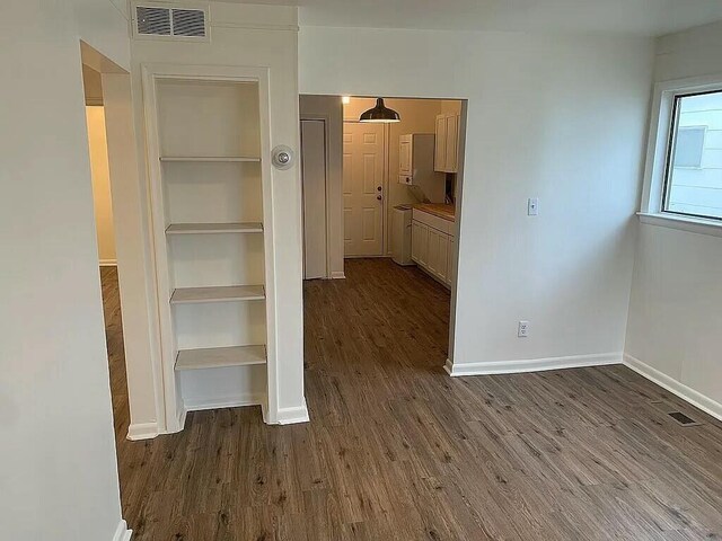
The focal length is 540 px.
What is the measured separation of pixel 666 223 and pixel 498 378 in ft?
5.25

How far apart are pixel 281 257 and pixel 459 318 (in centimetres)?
151

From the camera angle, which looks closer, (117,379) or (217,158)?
(217,158)

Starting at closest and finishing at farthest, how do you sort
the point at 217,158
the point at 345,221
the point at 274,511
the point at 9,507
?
the point at 9,507
the point at 274,511
the point at 217,158
the point at 345,221

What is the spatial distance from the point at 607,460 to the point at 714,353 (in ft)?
3.83

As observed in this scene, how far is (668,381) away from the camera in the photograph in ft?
12.5

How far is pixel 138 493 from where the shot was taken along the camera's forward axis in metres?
2.63

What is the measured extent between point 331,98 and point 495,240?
11.5 ft

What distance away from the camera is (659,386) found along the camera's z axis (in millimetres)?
3863

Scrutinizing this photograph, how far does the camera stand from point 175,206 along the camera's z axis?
3.19 metres

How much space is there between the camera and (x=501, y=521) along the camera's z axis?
2436 millimetres

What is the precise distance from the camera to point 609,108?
151 inches

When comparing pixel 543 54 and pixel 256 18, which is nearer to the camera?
pixel 256 18

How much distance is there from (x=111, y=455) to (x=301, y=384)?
136cm

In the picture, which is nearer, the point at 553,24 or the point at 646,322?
the point at 553,24

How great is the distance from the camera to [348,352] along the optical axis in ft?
14.8

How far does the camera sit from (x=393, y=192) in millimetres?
8367

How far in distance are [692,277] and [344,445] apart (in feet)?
8.32

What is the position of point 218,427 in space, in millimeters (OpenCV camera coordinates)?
(-859, 947, 3260)

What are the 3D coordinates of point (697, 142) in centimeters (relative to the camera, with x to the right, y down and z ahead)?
(226, -86, 363)

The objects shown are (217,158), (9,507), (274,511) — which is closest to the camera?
(9,507)

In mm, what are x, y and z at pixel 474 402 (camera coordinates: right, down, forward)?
(757, 885, 3615)

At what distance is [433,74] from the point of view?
353cm
